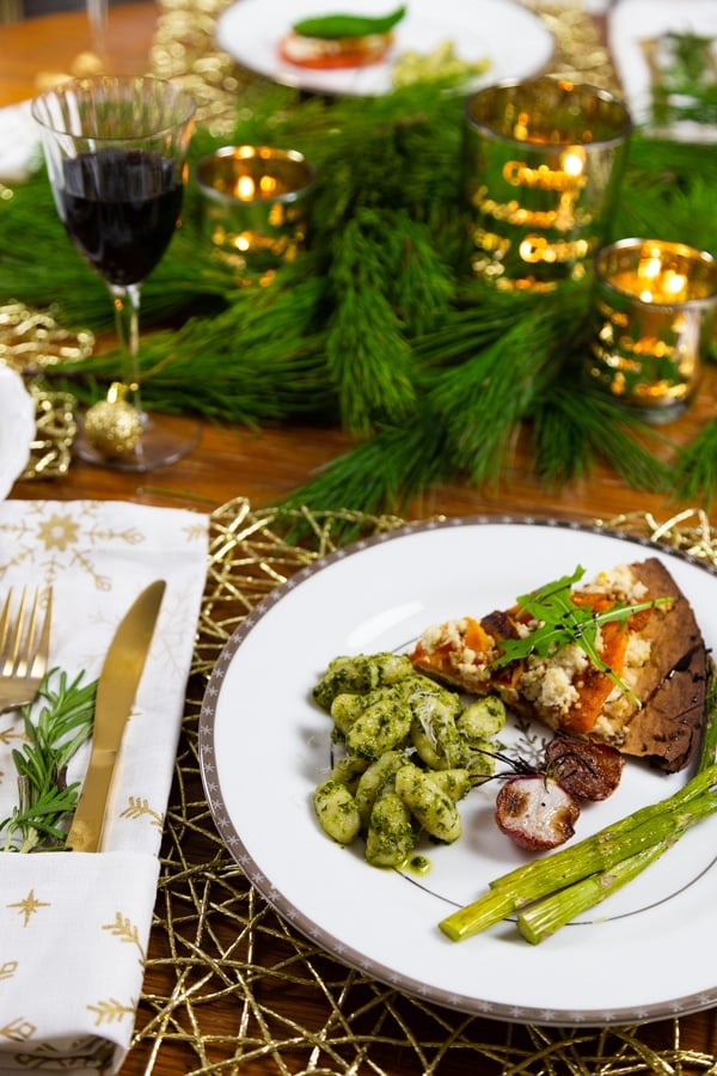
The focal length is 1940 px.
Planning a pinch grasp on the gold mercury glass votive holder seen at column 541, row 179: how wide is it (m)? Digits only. 0.110
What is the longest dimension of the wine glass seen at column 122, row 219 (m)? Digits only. 0.184
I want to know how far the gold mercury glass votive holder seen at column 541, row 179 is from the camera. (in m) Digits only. 0.981
